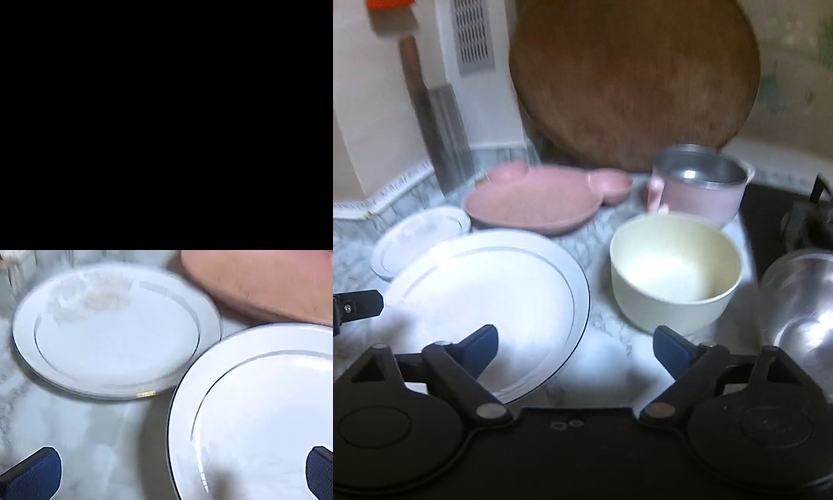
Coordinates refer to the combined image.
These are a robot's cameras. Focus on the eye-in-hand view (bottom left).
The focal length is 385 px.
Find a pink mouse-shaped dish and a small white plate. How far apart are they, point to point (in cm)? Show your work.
Pink mouse-shaped dish: at (285, 284), depth ≈ 38.5 cm
Small white plate: at (117, 330), depth ≈ 30.3 cm
Offset across the image ≈ 16.8 cm
Depth offset = 38.5 - 30.3 = 8.2 cm
Straight-line distance = √(offset across the image² + depth offset²) = √(16.8² + 8.2²) = 18.7 cm
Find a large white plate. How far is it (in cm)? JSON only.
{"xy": [316, 427], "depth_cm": 23.9}
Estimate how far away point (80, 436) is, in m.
0.226
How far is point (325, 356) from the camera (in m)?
0.271
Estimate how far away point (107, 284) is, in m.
0.340
